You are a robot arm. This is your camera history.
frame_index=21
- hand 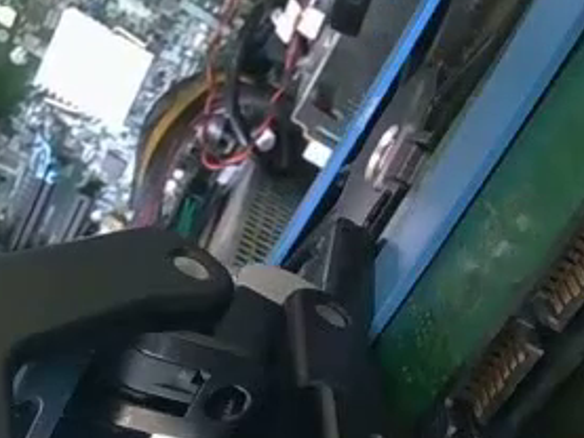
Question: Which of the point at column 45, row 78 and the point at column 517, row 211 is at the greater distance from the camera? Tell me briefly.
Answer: The point at column 45, row 78 is more distant.

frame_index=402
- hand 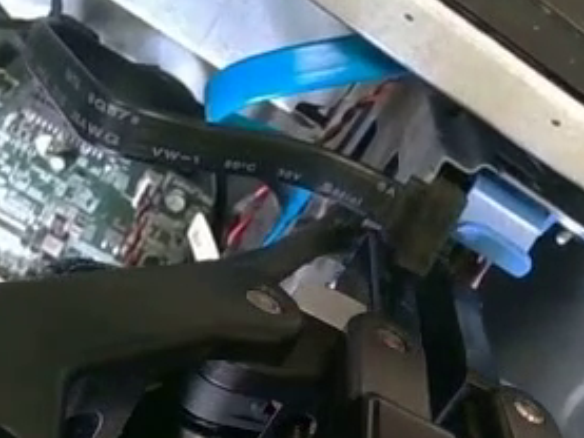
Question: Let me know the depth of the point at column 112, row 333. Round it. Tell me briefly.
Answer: I'd estimate 9 centimeters.

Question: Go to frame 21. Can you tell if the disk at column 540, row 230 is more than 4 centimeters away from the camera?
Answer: Yes

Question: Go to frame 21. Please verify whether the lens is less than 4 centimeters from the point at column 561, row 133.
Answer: No

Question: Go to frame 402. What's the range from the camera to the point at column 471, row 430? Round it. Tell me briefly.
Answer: That's 12 centimeters.

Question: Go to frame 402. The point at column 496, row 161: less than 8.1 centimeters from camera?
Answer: No

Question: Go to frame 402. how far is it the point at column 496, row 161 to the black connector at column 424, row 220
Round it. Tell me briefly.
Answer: Approximately 3 centimeters.

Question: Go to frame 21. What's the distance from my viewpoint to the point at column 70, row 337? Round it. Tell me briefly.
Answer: It's roughly 9 centimeters from the lens.

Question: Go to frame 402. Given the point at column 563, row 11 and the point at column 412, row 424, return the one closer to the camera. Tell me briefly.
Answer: That's the point at column 412, row 424.

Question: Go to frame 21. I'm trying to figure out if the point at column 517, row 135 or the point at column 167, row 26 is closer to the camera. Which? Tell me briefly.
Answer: It looks like the point at column 517, row 135 is nearer.

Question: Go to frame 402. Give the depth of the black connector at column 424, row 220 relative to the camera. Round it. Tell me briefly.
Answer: Approximately 13 centimeters.

